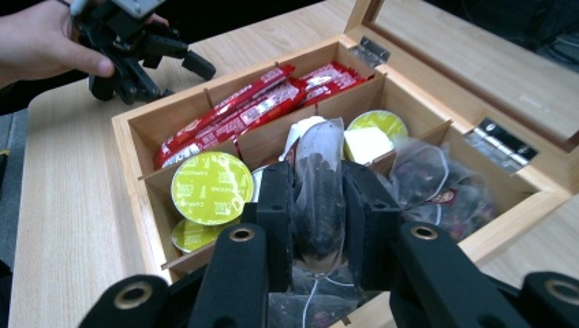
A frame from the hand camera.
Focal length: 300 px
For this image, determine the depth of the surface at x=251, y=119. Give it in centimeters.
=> 24.7 centimeters
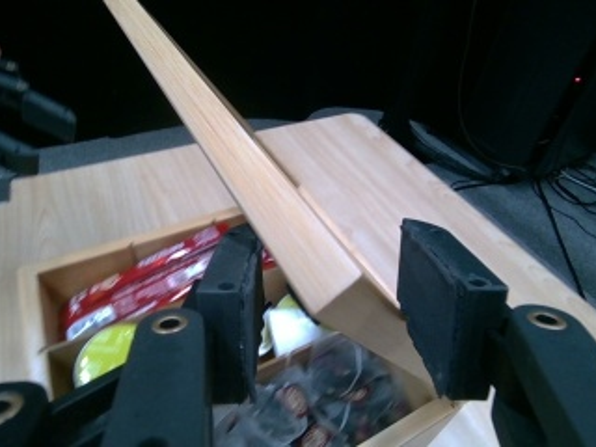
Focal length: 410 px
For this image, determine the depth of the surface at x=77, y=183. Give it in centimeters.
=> 47.9 centimeters
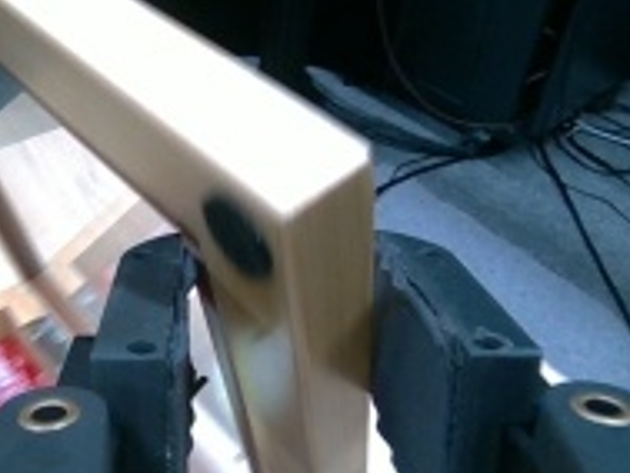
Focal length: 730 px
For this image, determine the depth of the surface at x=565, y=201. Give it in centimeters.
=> 168.6 centimeters
